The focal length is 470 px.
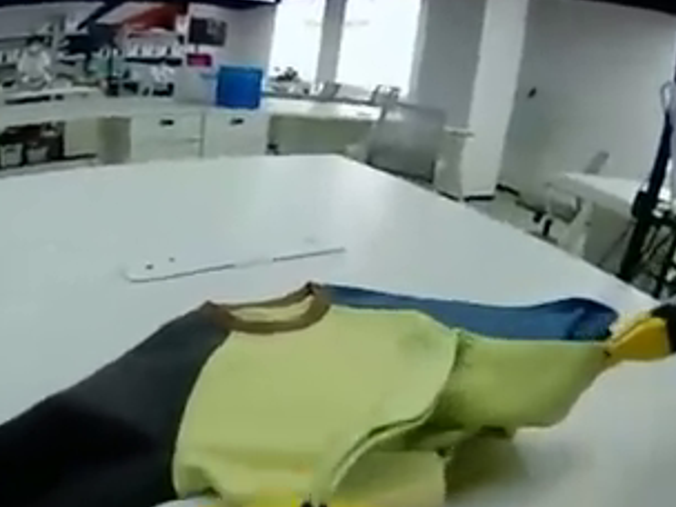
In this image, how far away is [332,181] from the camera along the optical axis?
1.050 m

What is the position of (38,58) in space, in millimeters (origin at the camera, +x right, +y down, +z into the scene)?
(-3482, -2450, 4433)

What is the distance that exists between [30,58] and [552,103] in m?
6.106

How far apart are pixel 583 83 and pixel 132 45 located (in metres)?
5.552

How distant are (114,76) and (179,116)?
3.678 meters

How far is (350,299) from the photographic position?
504 millimetres

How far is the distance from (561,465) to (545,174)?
17.447 feet

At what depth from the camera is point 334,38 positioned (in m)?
6.391

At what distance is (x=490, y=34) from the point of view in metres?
4.090

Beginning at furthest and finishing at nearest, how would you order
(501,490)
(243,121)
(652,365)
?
(243,121) → (652,365) → (501,490)

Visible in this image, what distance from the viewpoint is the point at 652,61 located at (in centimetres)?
385.1

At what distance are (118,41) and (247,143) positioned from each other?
423.3cm

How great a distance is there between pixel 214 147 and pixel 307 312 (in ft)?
7.196

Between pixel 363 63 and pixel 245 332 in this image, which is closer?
pixel 245 332

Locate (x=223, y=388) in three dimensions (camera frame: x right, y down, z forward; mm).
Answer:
(-86, 101, 336)

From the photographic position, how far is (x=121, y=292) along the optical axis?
0.458 m

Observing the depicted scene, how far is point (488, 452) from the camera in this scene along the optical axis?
1.028 ft

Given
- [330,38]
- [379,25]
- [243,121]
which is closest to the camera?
[243,121]

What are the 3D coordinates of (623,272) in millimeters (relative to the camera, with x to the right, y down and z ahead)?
(649, 25, 924)

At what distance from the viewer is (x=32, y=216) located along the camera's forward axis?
63.8cm

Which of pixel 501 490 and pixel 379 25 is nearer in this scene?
pixel 501 490

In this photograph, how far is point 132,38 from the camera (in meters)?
5.385

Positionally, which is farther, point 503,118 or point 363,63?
point 363,63
